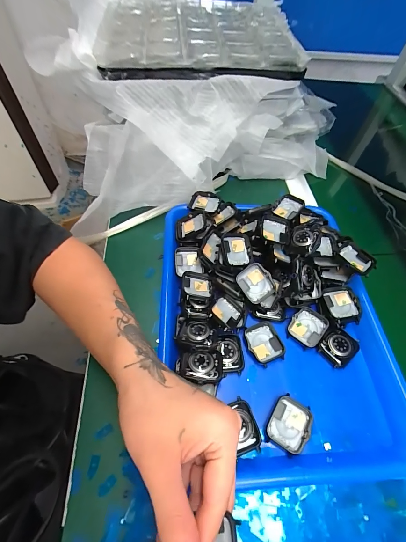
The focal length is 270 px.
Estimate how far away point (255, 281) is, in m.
0.317
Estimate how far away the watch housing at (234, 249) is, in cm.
33.0
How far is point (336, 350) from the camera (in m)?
0.299
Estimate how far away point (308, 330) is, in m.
0.311
